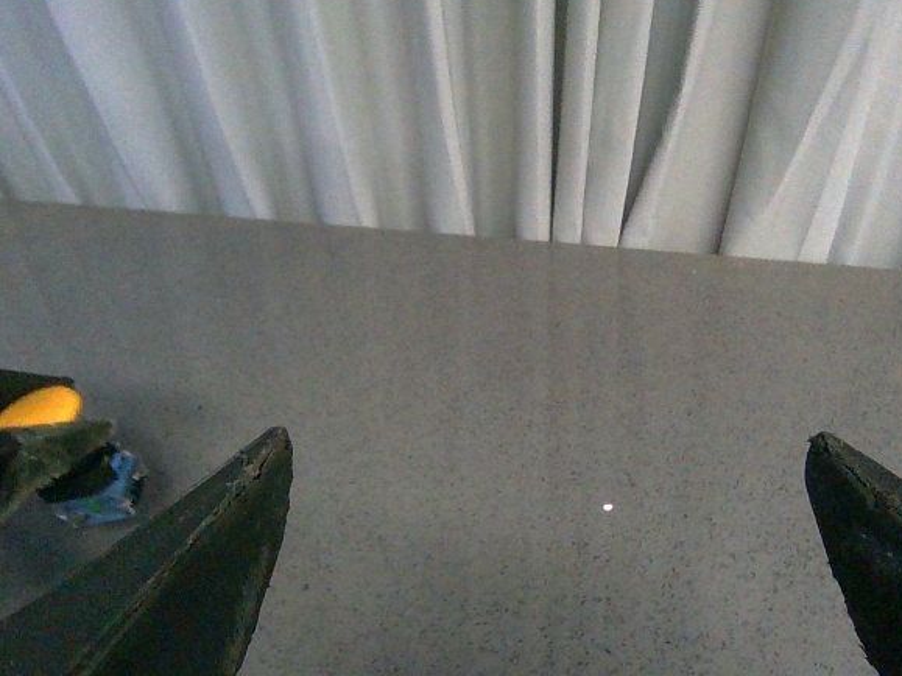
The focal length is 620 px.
Project the fingertip-to-yellow button vector onto the approach axis: how long is it? Answer: 172 millimeters
Am I to the right of the yellow button, meaning I should slide left? Yes or no? Answer: Yes
